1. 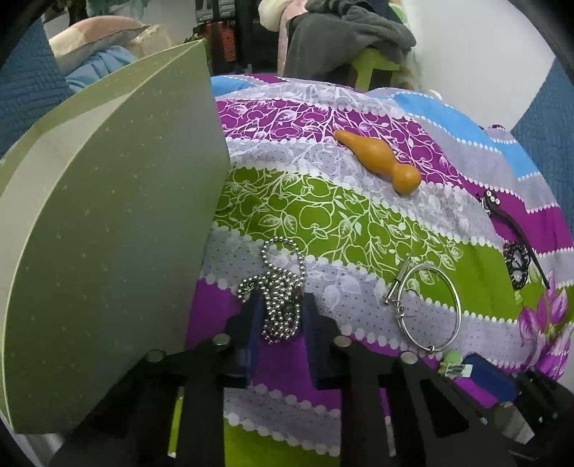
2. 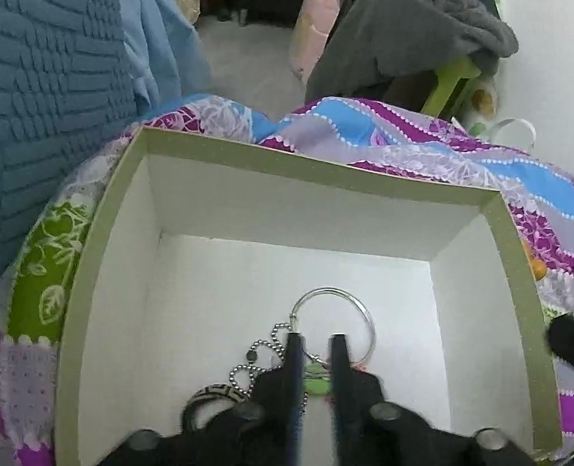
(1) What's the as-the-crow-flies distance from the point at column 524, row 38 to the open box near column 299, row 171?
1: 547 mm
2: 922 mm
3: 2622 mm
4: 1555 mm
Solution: 2
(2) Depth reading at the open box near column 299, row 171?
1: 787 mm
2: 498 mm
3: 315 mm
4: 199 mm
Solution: 4
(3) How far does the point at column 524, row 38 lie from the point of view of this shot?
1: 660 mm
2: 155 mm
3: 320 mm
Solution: 1
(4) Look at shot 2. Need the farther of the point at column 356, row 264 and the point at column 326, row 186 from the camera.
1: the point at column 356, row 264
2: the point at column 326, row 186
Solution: 1
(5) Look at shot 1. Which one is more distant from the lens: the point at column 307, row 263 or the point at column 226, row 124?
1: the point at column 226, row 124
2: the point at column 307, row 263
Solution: 1
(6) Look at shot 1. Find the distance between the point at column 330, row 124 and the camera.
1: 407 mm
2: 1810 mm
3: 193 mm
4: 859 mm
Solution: 3
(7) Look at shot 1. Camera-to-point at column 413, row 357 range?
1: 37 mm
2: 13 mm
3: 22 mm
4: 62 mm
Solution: 4
